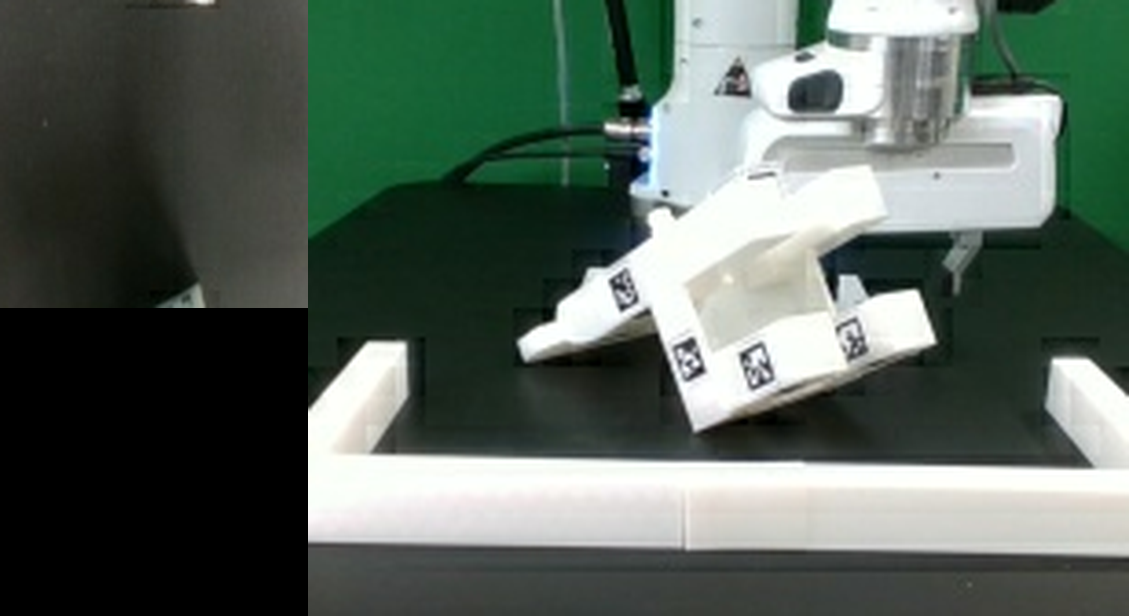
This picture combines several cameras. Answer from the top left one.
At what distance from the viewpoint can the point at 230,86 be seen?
103 mm

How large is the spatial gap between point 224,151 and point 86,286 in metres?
0.037

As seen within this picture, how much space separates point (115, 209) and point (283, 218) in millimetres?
39

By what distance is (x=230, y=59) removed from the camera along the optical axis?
0.334 feet

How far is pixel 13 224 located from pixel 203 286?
0.045 metres

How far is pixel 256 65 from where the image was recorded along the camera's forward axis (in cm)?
10.2

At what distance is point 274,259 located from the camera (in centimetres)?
11.0

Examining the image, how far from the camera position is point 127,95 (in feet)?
0.337

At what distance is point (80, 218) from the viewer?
10.7cm

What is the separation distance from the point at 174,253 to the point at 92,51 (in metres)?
0.033

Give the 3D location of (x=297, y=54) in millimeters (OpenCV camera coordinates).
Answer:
(32, -12, 102)

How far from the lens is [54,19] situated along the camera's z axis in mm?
99

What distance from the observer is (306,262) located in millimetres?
110

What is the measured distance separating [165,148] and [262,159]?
0.073 ft

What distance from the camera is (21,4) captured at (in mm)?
99

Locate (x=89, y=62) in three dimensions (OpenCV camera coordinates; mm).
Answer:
(-14, -11, 101)

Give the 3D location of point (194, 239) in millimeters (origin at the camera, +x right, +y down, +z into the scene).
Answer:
(10, 11, 109)
